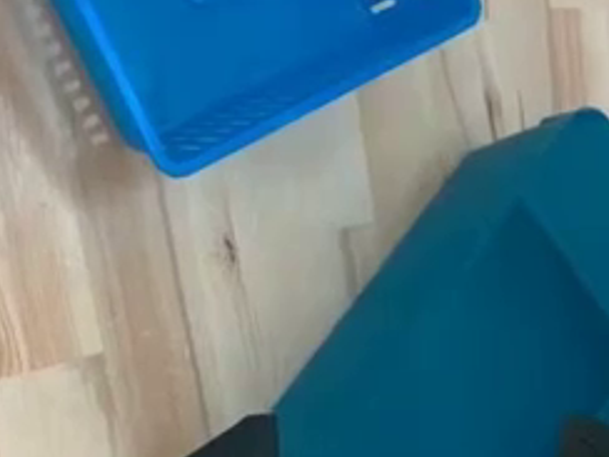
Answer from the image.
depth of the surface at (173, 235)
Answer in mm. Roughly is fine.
The surface at (173, 235) is at a depth of 321 mm.

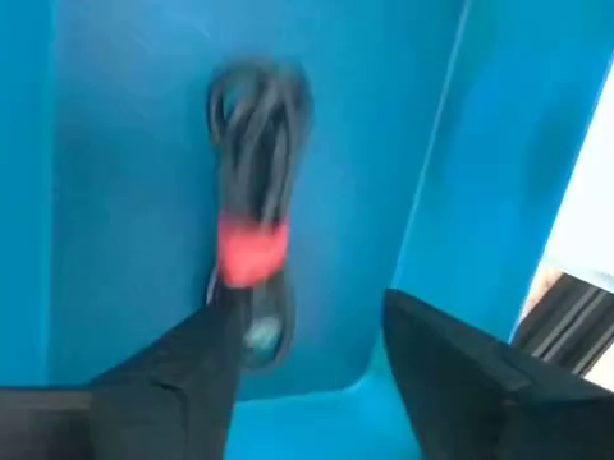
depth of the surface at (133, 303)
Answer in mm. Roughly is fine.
The surface at (133, 303) is at a depth of 166 mm.

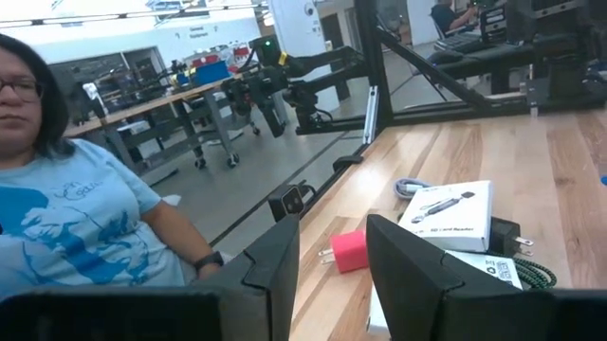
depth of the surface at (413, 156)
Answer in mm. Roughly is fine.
The surface at (413, 156) is at a depth of 583 mm.

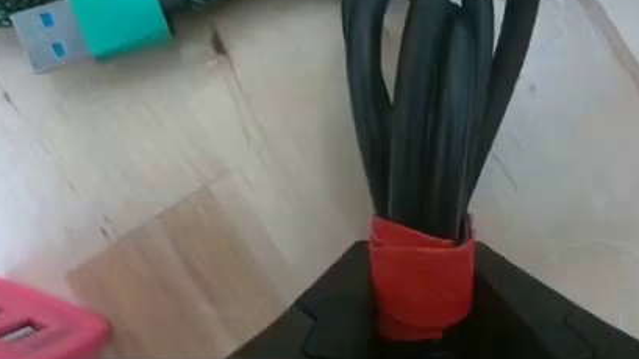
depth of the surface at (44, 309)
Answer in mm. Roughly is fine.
The surface at (44, 309) is at a depth of 104 mm.

